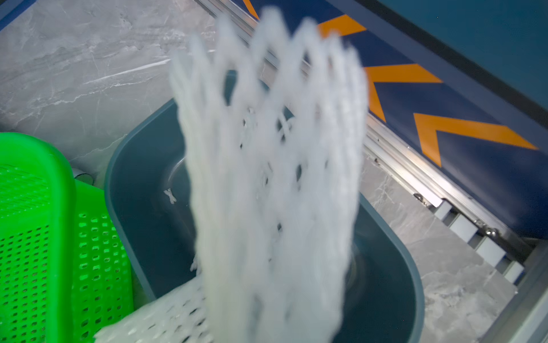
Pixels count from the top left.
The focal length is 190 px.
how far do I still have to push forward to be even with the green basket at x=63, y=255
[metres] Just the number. 0.021
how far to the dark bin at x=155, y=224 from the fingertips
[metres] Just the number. 0.137
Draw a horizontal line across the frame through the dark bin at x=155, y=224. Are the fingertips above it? no
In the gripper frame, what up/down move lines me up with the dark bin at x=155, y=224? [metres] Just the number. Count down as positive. +0.037
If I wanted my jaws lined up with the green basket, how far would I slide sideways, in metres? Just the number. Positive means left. +0.128
